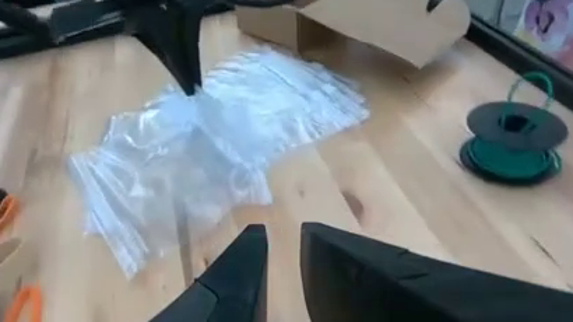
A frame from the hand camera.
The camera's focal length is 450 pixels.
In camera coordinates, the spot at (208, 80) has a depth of 49.7 centimetres.
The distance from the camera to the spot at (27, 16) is 57.3 centimetres.
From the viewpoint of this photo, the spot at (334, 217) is 34.1 centimetres away.
